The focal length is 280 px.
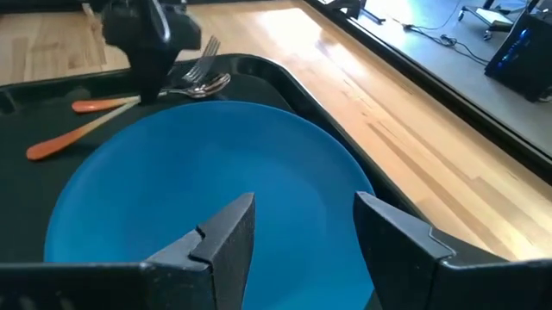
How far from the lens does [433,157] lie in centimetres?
32.5

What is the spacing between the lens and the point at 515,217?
0.905 feet

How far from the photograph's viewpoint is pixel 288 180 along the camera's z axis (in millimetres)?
264

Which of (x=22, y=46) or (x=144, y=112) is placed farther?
(x=22, y=46)

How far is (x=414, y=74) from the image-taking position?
44.2 centimetres

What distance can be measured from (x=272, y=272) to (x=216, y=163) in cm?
11.7

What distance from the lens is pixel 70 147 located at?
266 millimetres

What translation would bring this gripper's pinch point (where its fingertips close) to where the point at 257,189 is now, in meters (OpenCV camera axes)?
(-0.032, 0.011, 0.146)

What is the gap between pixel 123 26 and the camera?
0.550ft

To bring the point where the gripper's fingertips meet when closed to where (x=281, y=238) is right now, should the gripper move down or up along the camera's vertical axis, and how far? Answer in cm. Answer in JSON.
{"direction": "down", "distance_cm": 4.8}

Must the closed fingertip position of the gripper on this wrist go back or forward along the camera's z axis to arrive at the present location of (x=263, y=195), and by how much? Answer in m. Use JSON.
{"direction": "forward", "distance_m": 0.141}

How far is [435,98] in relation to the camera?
0.414 metres

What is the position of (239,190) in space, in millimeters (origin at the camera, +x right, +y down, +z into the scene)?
(-38, 31, 252)

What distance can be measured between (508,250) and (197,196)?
11.07 inches

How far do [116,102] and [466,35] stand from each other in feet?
12.776

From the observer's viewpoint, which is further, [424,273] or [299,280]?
[299,280]

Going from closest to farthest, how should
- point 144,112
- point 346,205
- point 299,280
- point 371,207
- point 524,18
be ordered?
point 371,207, point 299,280, point 346,205, point 144,112, point 524,18

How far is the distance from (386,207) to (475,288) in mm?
40

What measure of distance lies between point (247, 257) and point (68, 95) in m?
0.326

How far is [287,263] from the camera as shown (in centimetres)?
21.0

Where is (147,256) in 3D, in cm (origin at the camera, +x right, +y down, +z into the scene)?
(-9.7, 7.3, 20.2)

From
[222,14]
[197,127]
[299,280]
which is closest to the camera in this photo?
[299,280]

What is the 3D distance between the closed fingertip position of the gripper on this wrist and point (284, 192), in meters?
0.146

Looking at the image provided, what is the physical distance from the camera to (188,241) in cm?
6.6

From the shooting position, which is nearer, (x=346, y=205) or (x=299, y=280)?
(x=299, y=280)

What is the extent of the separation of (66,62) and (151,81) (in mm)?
207

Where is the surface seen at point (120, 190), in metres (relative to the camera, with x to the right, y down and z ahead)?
(-0.131, 0.028, 0.225)
